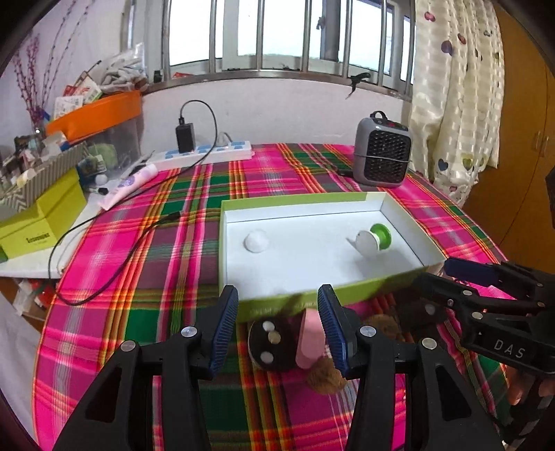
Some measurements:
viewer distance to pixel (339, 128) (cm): 62.8
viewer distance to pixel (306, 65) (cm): 49.3
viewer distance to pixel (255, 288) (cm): 20.0
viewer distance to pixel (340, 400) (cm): 12.2
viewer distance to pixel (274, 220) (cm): 28.2
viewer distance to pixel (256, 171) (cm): 40.7
